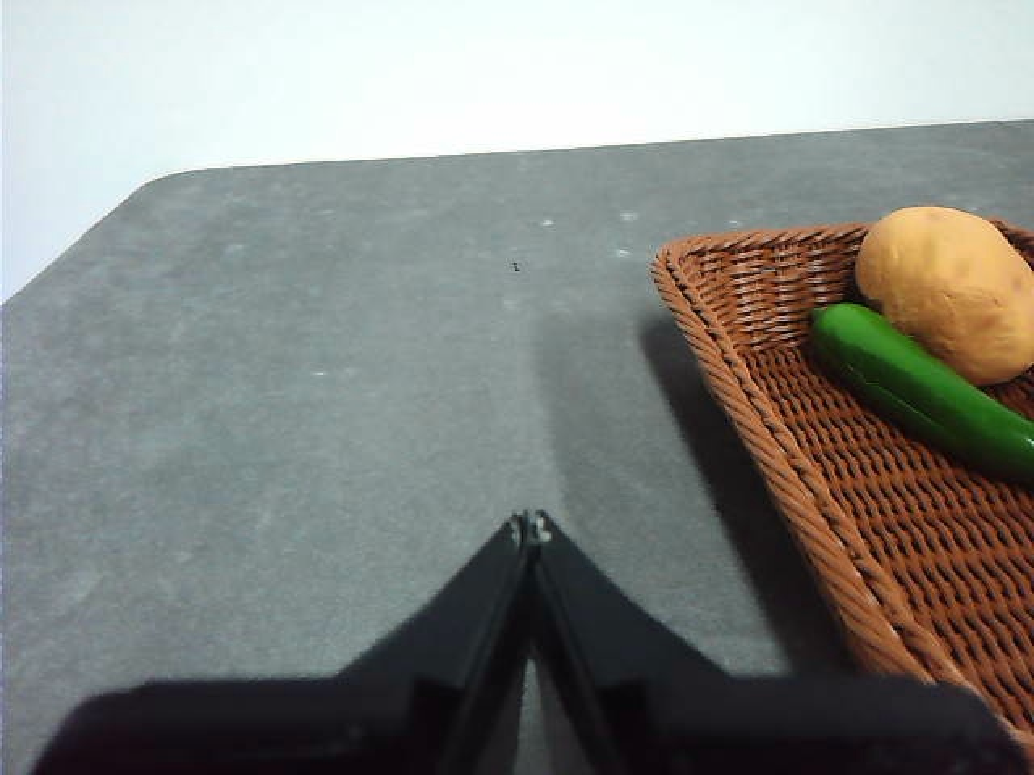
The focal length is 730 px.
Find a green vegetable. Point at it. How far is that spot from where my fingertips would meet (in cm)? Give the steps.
Where the fingertips would meet: at (535, 564), depth ≈ 12.3 cm
Green vegetable: at (923, 389), depth ≈ 30.4 cm
Forward = object depth - fingertip depth = 30.4 - 12.3 = 18.1 cm
Right of the fingertips ≈ 16.1 cm
Down from the fingertips ≈ -2.9 cm
Total distance = sqrt(forward^2 + right^2 + down^2) = sqrt(18.1^2 + 16.1^2 + (-2.9)^2) = 24.4 cm
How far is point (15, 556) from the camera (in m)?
0.29
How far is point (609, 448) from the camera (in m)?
0.34
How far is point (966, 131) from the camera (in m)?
0.73
